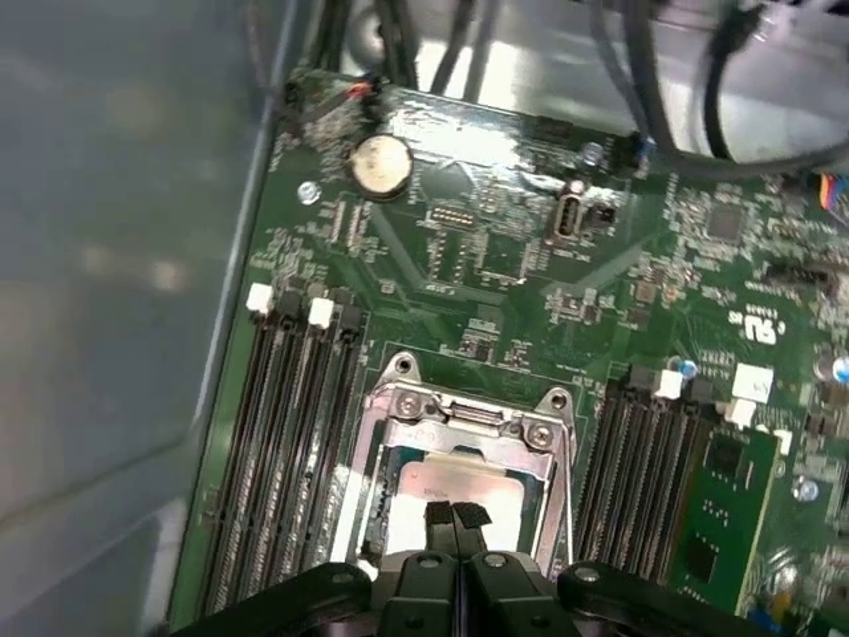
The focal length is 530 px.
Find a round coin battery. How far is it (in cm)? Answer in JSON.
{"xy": [381, 166], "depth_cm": 18.0}
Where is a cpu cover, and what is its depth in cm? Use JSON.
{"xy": [463, 413], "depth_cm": 18.1}
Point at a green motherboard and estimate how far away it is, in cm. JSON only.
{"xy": [532, 266], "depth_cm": 18.6}
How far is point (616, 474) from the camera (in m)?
0.184
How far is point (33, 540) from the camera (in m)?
0.110
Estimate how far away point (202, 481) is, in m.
0.187
